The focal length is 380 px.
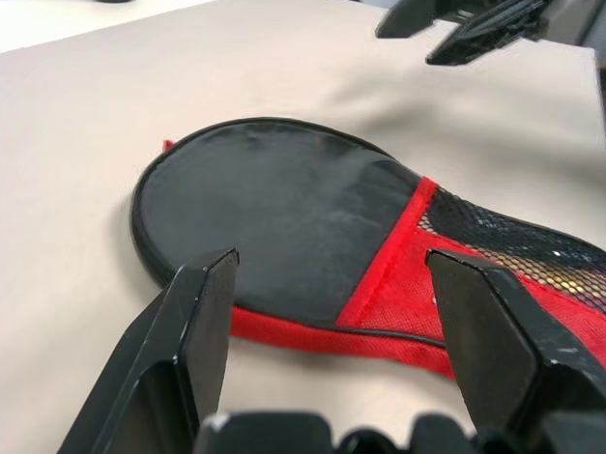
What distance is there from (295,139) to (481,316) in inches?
9.07

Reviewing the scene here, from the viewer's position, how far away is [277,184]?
0.811ft

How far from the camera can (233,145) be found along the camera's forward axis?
27.2 centimetres

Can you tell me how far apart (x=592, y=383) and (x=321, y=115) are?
0.331 m

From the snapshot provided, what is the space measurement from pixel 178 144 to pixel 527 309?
0.791 ft

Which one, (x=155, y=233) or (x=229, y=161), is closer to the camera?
(x=155, y=233)

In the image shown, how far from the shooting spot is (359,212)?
234 mm

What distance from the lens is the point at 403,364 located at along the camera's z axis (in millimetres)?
169

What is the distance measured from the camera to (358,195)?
24.5 cm

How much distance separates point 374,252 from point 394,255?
1.1 centimetres

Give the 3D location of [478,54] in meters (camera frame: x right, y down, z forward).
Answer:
(0.108, -0.106, 0.231)

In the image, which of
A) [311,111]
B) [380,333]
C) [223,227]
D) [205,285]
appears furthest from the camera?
[311,111]

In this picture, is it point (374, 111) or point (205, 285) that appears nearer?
point (205, 285)

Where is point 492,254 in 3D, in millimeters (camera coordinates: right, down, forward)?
(107, 16, 214)

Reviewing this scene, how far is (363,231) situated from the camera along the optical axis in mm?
222

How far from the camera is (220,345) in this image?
0.268ft

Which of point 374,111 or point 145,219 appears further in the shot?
point 374,111

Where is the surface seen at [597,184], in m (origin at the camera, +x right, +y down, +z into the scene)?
(0.242, -0.035, 0.309)

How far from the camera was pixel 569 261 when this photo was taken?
211mm

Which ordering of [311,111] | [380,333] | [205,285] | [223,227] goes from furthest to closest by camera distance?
[311,111] → [223,227] → [380,333] → [205,285]

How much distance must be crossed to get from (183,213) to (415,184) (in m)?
0.148

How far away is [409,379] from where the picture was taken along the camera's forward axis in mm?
166

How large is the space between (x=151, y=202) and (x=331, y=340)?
0.127 metres
